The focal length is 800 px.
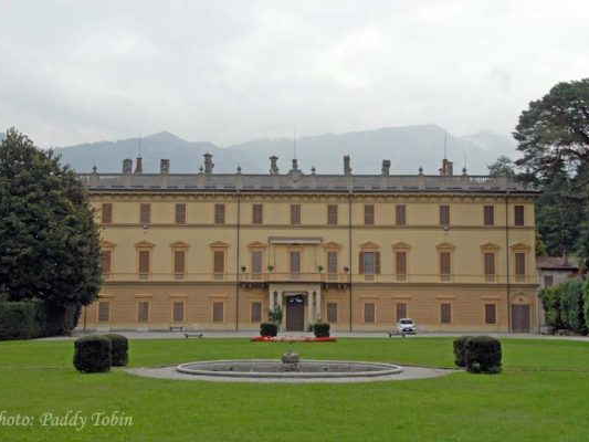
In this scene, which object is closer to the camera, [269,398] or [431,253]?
[269,398]

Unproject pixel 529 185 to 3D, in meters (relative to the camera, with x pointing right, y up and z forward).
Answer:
(16.63, 2.54, 56.21)

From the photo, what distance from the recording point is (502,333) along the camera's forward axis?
5381 cm

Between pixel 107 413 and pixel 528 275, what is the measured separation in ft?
154

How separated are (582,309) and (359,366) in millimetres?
31755

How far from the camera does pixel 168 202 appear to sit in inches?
2211

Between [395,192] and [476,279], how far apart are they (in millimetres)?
8299

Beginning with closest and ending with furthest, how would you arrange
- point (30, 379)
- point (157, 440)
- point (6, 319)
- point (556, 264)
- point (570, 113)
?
point (157, 440), point (30, 379), point (6, 319), point (570, 113), point (556, 264)

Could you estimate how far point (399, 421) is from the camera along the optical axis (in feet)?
39.4

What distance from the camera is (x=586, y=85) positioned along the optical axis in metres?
49.7

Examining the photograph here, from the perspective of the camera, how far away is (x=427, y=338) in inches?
1608

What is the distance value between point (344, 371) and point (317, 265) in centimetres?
3499

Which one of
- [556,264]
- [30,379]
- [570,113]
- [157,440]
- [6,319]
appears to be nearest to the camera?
[157,440]

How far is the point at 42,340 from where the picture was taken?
119ft

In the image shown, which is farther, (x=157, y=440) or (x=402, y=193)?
(x=402, y=193)

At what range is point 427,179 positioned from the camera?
56.4 m

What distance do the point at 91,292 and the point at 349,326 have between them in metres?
19.5

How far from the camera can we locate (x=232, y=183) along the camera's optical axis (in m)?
56.5

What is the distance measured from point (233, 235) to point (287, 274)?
469 cm

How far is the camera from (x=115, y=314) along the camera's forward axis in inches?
2189

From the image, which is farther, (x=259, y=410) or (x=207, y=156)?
(x=207, y=156)

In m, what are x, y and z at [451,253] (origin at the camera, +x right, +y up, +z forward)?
(10.98, -2.28, 55.77)

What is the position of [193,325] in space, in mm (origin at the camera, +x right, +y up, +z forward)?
(-6949, -7218, 55368)
